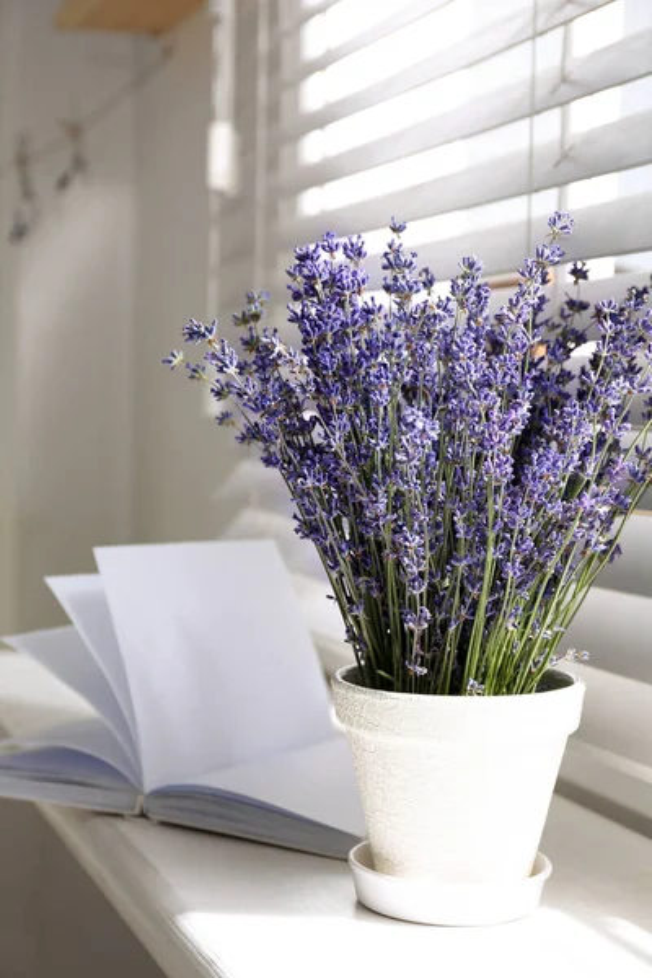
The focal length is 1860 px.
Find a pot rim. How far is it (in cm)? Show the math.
Position in the image: (447, 698)
Endpoints: (336, 685), (584, 685)
Span in the image = 584 - 336 = 248 px
Actual span ≈ 13.2 cm
Distance = focal length × actual span / span in the image = 1860 × 13.2 / 248 = 99.0 cm
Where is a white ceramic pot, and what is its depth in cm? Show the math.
Position in the image: (457, 775)
Endpoints: (359, 781), (558, 771)
Span in the image = √((558 - 359)² + (781 - 771)²) = 199 px
Actual span ≈ 10.2 cm
Distance = focal length × actual span / span in the image = 1860 × 10.2 / 199 = 95.3 cm
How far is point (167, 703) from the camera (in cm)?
118.4
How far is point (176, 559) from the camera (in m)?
1.251
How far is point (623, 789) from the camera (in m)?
1.168
